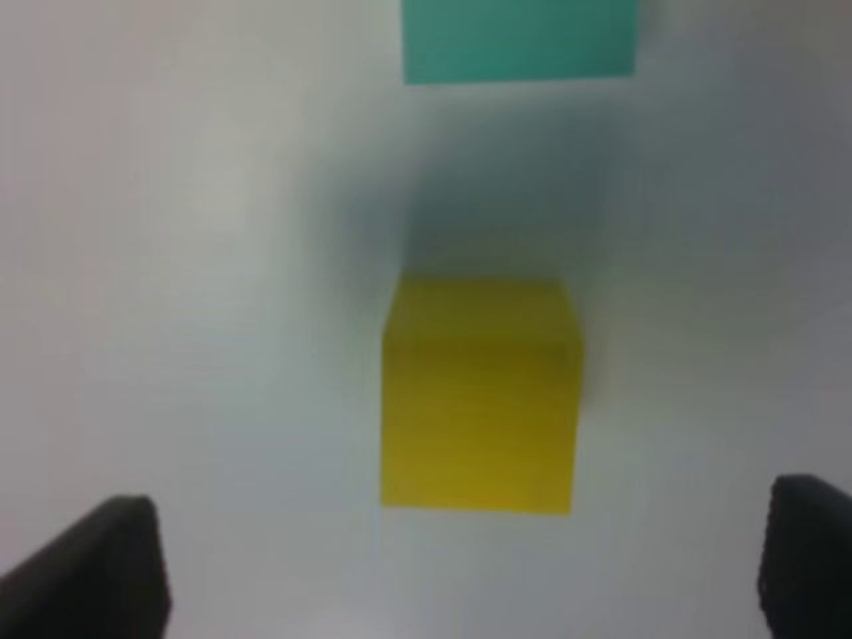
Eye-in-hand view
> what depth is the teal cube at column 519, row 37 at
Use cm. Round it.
approximately 14 centimetres
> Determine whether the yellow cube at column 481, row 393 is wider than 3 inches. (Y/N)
N
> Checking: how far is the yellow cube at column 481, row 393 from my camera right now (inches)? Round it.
approximately 6 inches
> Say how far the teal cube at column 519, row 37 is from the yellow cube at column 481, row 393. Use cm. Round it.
approximately 7 centimetres
